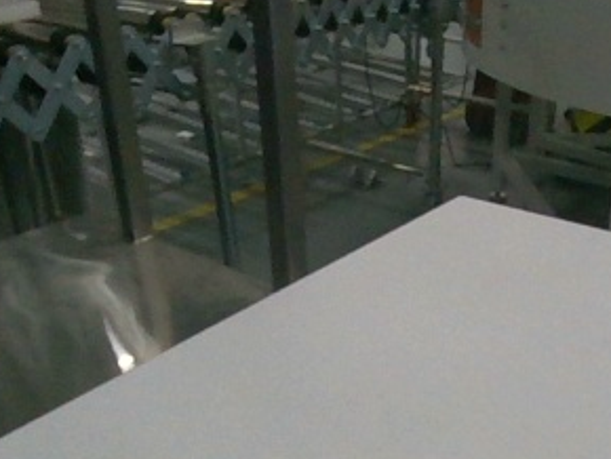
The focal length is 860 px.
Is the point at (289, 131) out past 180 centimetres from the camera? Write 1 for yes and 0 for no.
0
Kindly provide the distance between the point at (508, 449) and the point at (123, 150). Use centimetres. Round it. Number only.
105
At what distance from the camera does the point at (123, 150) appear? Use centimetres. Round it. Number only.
144
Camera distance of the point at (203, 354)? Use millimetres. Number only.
647
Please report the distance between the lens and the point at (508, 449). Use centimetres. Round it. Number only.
51
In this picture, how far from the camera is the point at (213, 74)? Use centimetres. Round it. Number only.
184
